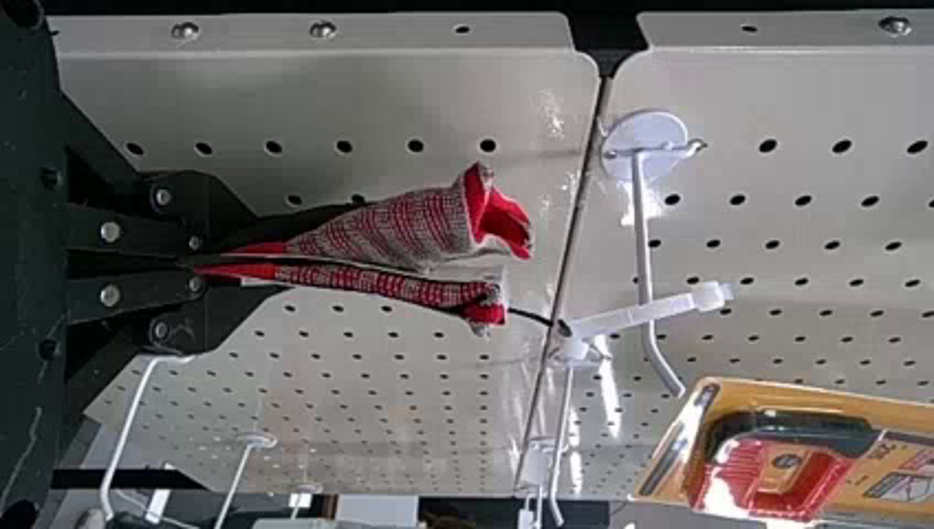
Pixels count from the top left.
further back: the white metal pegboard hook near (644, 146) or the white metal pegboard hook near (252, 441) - the white metal pegboard hook near (252, 441)
